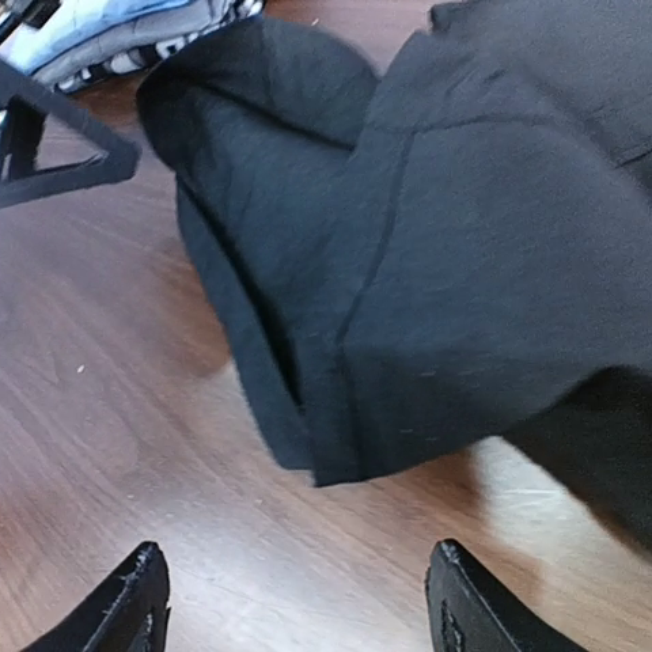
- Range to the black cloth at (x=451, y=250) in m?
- 0.105 m.
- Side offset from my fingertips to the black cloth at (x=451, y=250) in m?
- Right 0.037 m.
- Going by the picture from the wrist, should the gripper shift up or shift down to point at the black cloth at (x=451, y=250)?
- Up.
